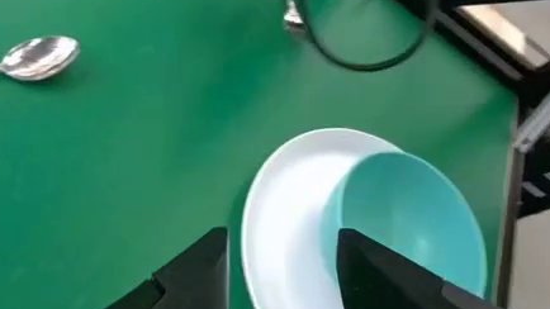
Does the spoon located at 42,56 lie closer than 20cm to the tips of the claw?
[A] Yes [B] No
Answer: B
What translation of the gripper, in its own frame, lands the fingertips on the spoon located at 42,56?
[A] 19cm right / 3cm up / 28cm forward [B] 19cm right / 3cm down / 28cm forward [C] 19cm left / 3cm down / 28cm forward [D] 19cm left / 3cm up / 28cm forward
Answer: D
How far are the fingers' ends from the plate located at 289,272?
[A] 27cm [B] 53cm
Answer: A
